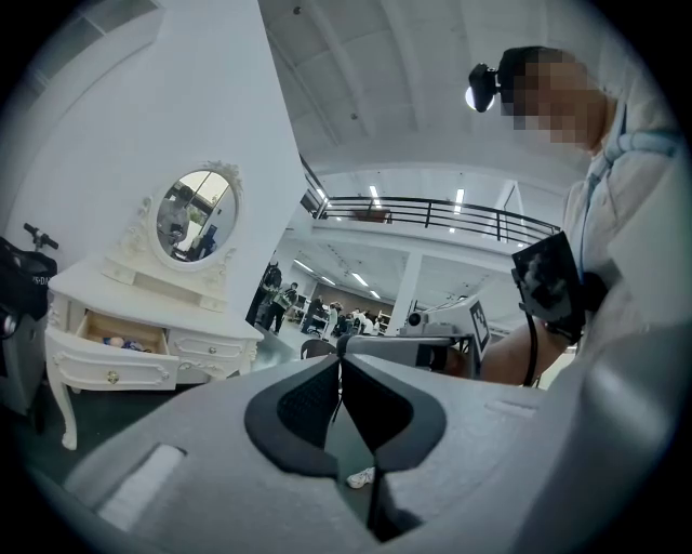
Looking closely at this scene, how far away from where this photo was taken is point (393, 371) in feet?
0.261

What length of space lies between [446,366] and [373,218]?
3.317m

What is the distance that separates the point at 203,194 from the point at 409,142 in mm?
4304

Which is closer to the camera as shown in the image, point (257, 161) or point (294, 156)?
point (257, 161)

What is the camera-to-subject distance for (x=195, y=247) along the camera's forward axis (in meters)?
0.766

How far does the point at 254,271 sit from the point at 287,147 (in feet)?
3.393

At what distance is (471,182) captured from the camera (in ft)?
11.382

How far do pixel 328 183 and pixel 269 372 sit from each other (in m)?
6.283

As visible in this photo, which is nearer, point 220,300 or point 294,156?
point 220,300

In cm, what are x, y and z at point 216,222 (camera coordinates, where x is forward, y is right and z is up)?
(85.0, -80.0, 33.4)

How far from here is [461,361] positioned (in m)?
0.144

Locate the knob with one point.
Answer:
(111, 377)

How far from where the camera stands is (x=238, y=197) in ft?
2.901

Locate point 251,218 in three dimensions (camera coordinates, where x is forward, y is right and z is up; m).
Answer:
(1.019, -0.646, 0.401)

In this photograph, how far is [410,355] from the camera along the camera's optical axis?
125 millimetres

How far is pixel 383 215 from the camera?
3.352m

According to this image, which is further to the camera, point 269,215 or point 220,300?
point 269,215

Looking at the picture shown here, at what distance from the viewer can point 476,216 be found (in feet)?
8.469
